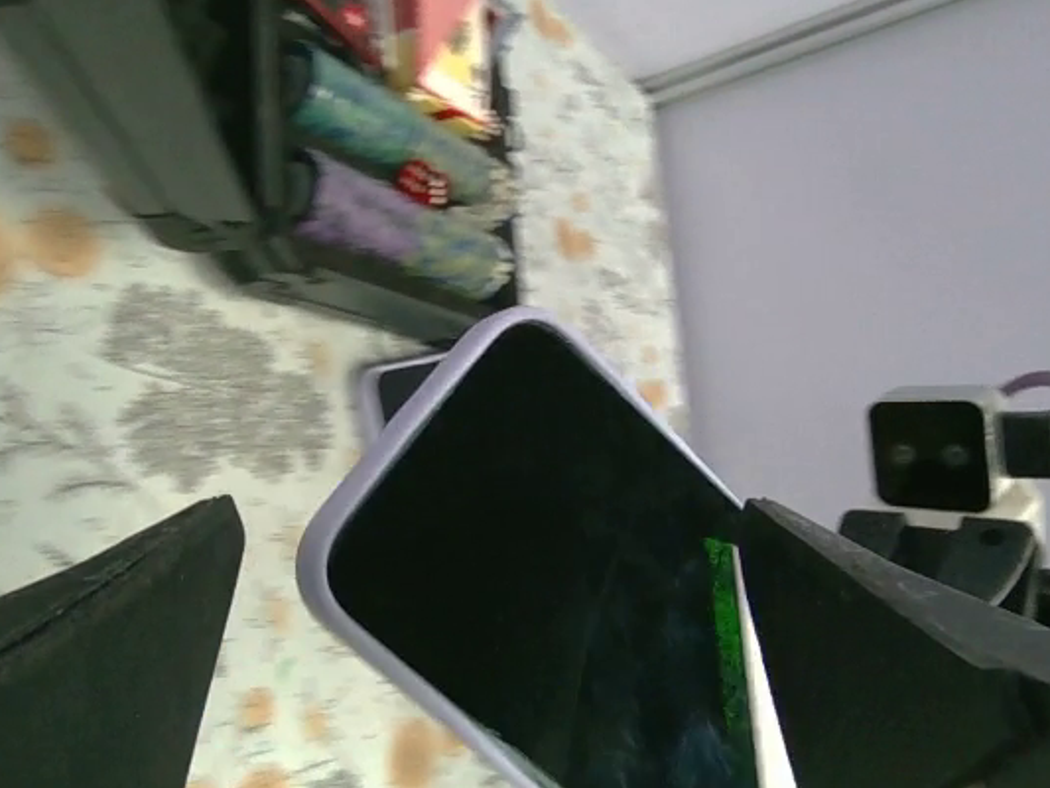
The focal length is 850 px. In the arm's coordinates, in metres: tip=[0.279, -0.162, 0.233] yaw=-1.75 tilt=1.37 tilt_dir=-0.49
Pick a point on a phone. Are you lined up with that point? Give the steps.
Phone: at (521, 558)
Spot straight below the gripper: (456, 521)
Offset right in the picture ≈ 0.012 m
Offset up in the picture ≈ -0.005 m
Picture right, in the arm's axes = (cos(yaw), sin(yaw)) = (cos(-1.75), sin(-1.75)) = (-0.178, -0.984)
Picture up, in the arm's axes = (-sin(yaw), cos(yaw)) = (0.984, -0.178)
Move = offset right × picture right + offset up × picture up = 0.012 × (-0.178, -0.984) + (-0.005) × (0.984, -0.178) = (-0.007, -0.011) m
Goal = tip + move = (0.279, -0.162) + (-0.007, -0.011) = (0.272, -0.173) m
Distance to move = √((-0.007)² + (-0.011)²) = 0.013 m
Lined up (within 0.02 m)? 0.013 < 0.02, so yes
